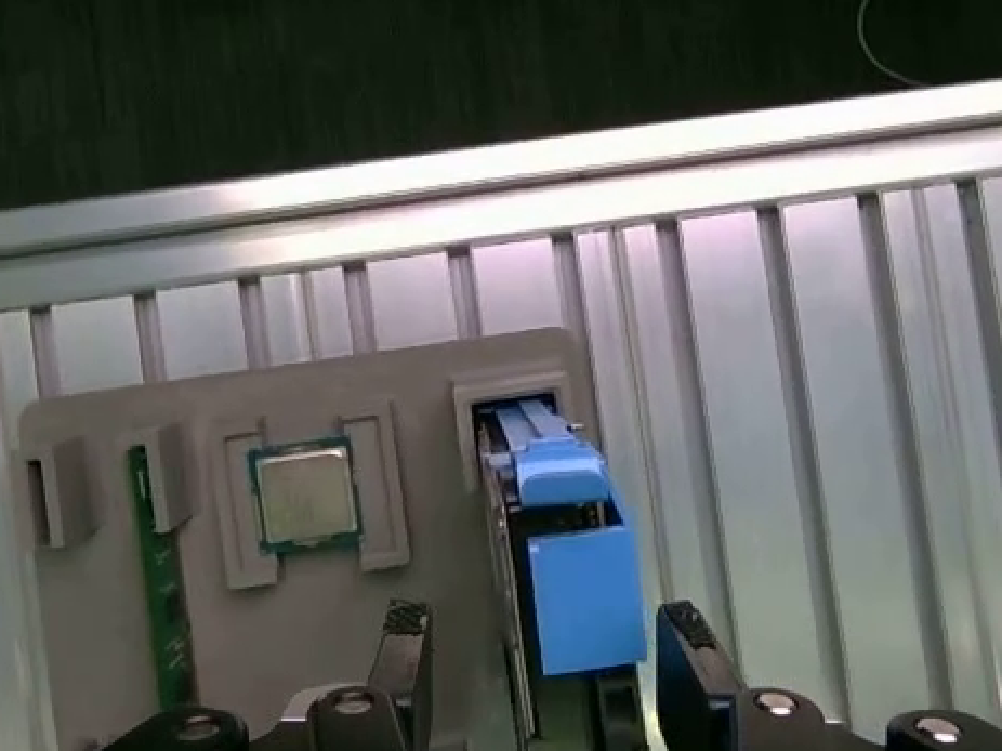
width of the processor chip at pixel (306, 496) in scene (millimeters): 34
